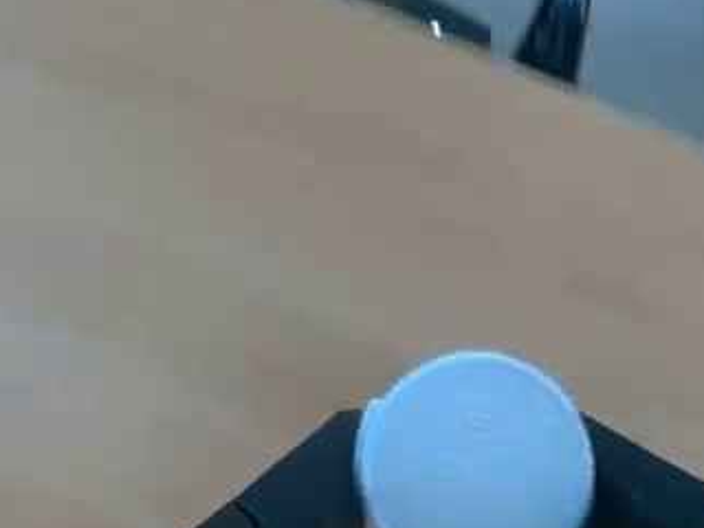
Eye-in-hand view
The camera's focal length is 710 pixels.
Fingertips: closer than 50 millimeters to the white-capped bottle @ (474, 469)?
Yes
